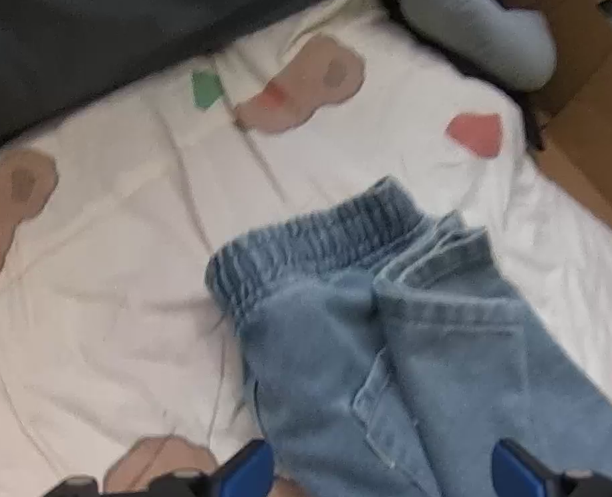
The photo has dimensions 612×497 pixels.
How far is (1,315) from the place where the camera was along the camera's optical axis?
0.274 metres

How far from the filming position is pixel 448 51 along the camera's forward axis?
0.517m

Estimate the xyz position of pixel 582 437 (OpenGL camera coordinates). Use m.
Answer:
(0.216, -0.147, -0.319)

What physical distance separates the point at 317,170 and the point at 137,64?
192mm

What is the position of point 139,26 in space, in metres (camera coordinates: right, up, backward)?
(-0.145, 0.190, -0.368)

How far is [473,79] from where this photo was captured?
1.640ft

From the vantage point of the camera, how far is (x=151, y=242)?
13.13 inches

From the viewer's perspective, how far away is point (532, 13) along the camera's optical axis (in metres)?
0.542

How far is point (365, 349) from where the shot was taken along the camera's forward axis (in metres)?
0.285

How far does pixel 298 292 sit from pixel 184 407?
100mm

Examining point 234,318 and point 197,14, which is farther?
point 197,14

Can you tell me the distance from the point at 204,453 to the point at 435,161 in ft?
1.082

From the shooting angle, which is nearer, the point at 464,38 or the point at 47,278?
the point at 47,278

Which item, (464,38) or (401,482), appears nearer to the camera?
(401,482)

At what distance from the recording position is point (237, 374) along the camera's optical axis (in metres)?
0.295

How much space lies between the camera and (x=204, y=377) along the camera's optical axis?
288 millimetres

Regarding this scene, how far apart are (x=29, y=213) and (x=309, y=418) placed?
25.2cm

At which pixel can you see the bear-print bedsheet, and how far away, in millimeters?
[105,236], 328 millimeters
